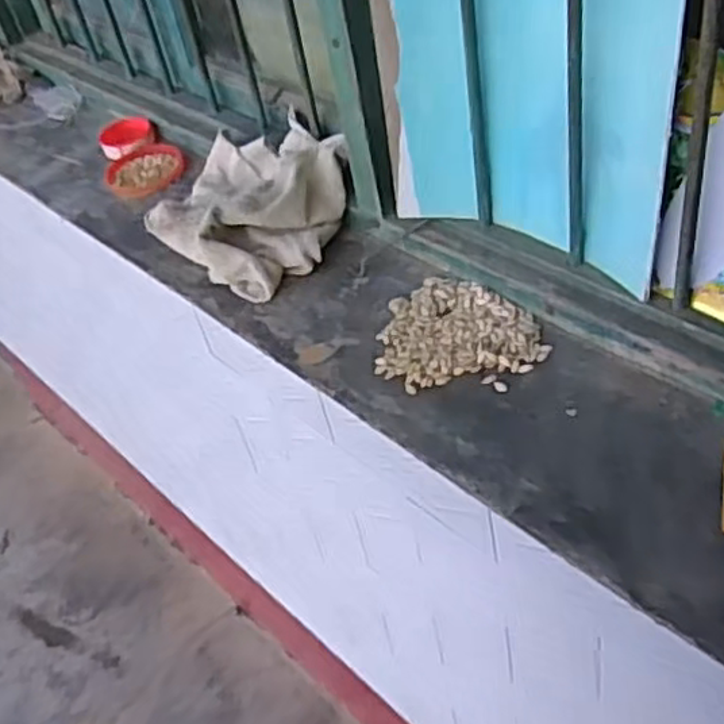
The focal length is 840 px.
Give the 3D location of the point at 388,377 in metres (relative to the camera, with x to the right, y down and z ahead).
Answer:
(0.023, 0.012, 0.705)

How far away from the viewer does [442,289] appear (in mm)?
759

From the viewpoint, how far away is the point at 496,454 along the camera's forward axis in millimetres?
628

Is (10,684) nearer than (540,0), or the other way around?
(540,0)

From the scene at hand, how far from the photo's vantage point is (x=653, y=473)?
0.587m

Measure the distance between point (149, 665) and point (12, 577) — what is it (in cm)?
36.0

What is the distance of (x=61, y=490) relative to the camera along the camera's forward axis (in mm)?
1914

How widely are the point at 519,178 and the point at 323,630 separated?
732 millimetres

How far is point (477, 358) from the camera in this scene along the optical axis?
691 millimetres

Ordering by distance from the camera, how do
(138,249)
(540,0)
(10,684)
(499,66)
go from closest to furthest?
(540,0), (499,66), (138,249), (10,684)

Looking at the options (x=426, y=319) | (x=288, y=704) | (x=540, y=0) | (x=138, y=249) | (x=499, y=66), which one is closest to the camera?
(x=540, y=0)

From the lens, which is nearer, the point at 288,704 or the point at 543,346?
the point at 543,346

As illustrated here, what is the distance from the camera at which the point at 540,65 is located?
2.052ft

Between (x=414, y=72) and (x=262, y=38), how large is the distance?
0.330 meters

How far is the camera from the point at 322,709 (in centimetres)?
137.1

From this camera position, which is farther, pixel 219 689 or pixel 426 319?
pixel 219 689

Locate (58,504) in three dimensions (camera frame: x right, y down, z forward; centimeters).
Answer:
(-64.5, 30.0, 188.2)

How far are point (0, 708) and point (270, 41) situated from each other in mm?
1207

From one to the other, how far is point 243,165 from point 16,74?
57.0 centimetres

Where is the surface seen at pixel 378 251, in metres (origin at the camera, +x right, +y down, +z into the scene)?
(0.017, -0.109, 0.817)

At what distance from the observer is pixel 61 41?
1.267 metres

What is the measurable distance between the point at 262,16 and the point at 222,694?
1083 millimetres

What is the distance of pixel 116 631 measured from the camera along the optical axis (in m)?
1.577
